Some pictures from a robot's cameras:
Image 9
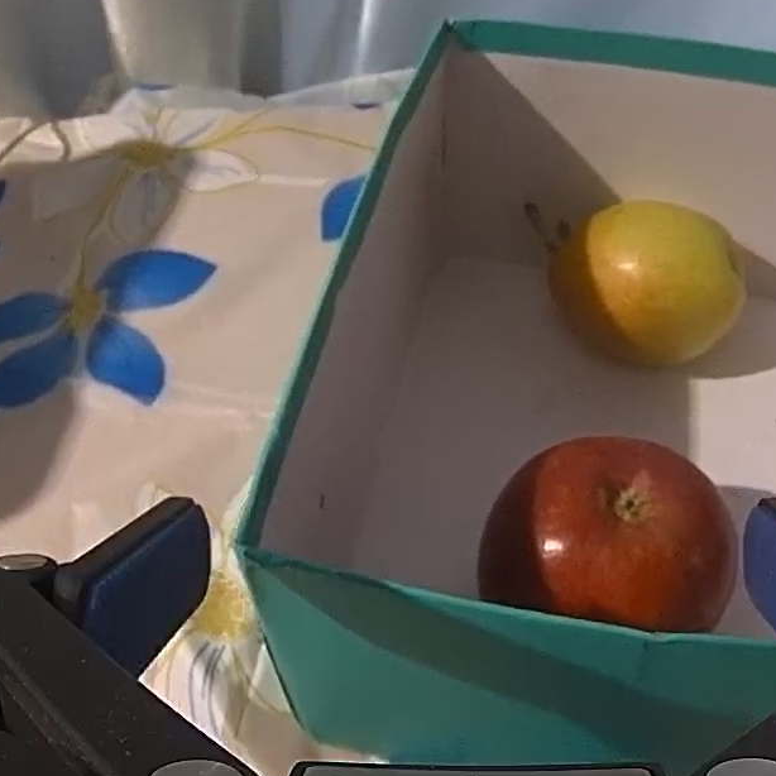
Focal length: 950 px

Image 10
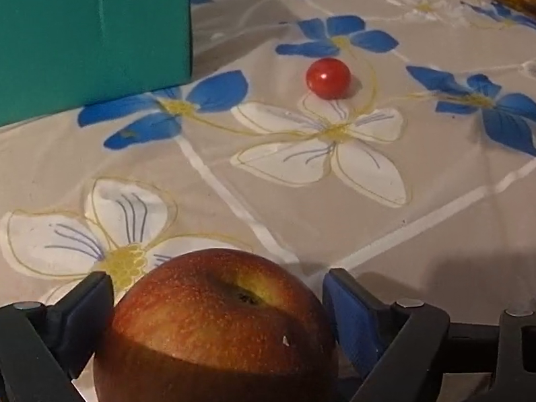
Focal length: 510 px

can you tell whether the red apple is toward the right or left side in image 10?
left

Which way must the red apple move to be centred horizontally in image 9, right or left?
left

